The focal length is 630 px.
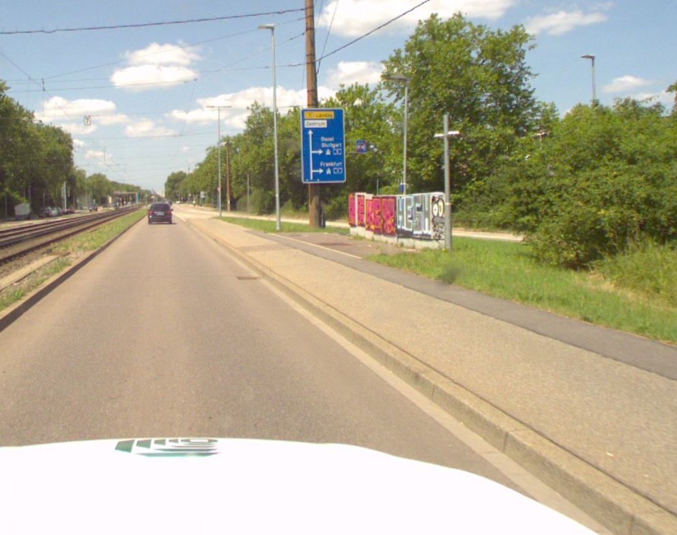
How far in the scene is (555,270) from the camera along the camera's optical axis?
12603 mm

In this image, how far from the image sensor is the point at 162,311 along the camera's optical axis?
8.49 m

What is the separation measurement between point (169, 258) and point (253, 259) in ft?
10.6

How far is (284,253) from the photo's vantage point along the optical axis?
53.3ft

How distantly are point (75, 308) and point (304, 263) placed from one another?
19.6ft

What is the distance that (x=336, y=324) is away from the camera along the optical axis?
7875mm

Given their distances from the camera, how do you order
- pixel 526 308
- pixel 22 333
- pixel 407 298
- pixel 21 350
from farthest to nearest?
pixel 407 298, pixel 526 308, pixel 22 333, pixel 21 350

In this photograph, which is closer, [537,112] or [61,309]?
[61,309]

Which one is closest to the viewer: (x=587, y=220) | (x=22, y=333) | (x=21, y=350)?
(x=21, y=350)

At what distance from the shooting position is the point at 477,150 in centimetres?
4293

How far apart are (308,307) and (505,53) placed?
37819 millimetres

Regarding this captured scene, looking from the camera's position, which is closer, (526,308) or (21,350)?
(21,350)

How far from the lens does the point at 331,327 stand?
7.81 meters

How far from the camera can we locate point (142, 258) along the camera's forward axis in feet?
54.9

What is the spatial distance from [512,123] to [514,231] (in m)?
31.7

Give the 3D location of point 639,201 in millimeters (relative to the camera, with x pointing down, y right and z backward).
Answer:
(-1169, 4756, -12372)

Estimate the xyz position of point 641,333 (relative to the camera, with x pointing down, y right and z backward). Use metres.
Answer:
(0.54, 2.56, -6.77)

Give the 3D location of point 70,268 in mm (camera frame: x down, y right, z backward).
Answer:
(100, -5694, -12625)

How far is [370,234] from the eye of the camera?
20.8 meters

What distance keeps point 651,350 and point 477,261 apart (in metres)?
6.87

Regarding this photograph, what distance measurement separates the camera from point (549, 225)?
43.8 ft

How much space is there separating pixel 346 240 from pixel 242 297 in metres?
10.2

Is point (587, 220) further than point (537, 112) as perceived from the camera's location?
No
